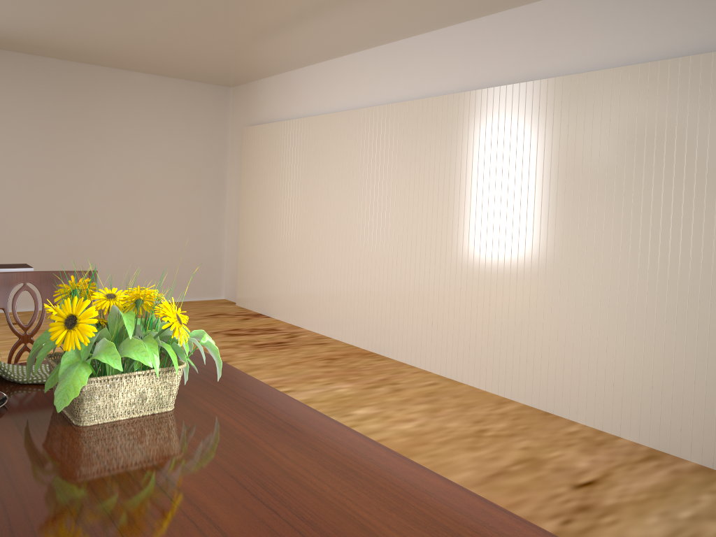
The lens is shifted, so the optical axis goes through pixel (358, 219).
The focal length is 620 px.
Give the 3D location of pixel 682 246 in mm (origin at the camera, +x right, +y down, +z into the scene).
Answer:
(1579, 133, 3006)

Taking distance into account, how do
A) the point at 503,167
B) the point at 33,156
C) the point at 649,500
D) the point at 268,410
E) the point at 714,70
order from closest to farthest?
1. the point at 268,410
2. the point at 649,500
3. the point at 714,70
4. the point at 503,167
5. the point at 33,156

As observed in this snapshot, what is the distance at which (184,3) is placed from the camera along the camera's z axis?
413 centimetres

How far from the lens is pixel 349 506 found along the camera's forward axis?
795 millimetres

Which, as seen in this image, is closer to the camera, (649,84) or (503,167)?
(649,84)

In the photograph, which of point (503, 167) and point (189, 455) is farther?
point (503, 167)

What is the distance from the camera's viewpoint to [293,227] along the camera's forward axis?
5.87m

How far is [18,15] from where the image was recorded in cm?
458

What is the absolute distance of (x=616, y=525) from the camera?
2309 millimetres

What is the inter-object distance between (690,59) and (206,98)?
522 cm

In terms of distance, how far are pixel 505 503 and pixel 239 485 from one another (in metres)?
1.92

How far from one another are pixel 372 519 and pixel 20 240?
19.9 feet

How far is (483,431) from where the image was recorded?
323 centimetres

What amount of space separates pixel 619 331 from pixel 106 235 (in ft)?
16.6

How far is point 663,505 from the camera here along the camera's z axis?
97.8 inches

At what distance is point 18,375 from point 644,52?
3200 millimetres

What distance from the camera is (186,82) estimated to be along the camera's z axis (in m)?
6.83

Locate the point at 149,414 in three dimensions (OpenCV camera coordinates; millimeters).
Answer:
(-370, 347, 1096)

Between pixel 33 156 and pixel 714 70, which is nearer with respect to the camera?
pixel 714 70

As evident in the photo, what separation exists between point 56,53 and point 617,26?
4.91m

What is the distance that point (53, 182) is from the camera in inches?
238

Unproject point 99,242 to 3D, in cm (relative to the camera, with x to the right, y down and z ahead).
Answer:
(-265, 24, 634)

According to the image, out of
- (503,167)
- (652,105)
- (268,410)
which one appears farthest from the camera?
(503,167)
